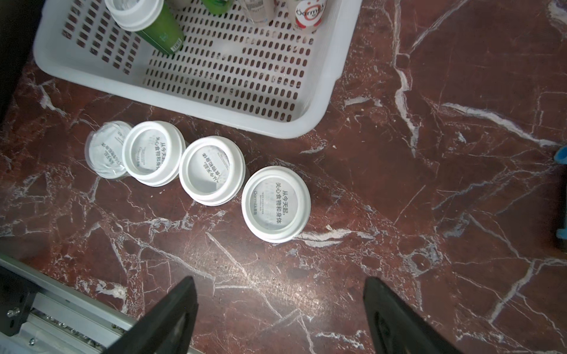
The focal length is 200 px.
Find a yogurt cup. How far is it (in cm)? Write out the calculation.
Pixel: (276, 199)
Edges: (241, 204), (310, 204)
Span in pixels = 310 - 241 = 69 px
True span ≈ 6.9 cm
Distance from the camera = focal length × true span / span in pixels = 200 × 6.9 / 69 = 20.0 cm
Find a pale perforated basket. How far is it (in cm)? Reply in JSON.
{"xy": [252, 79], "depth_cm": 29.5}
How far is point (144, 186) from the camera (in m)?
0.308
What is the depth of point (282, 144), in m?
0.283
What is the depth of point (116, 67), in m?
0.296
